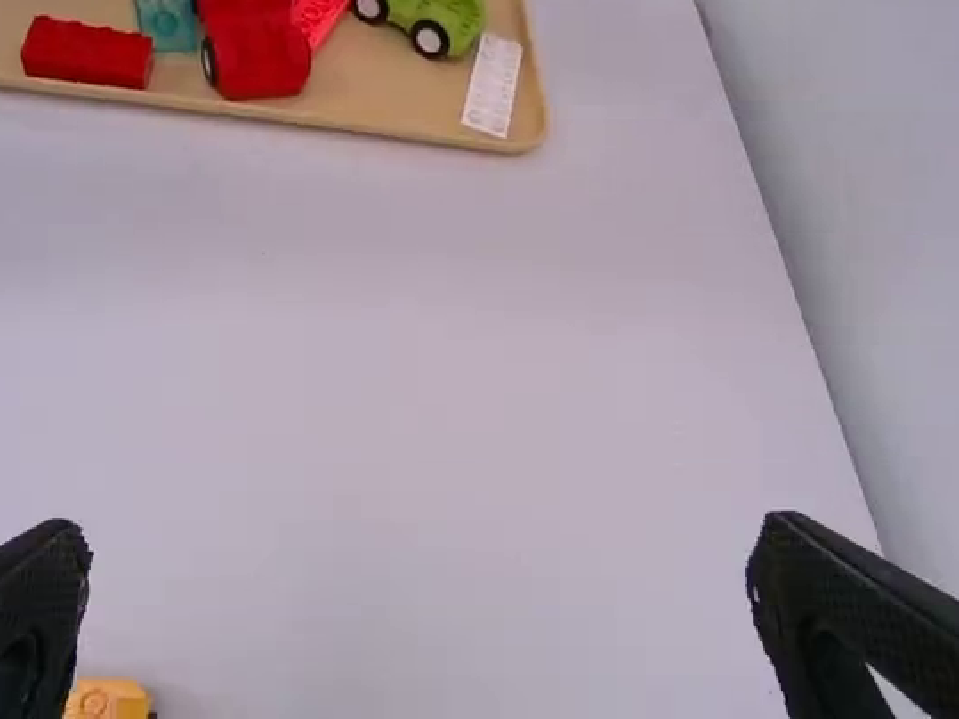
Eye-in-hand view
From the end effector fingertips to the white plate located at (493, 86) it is 43 cm.
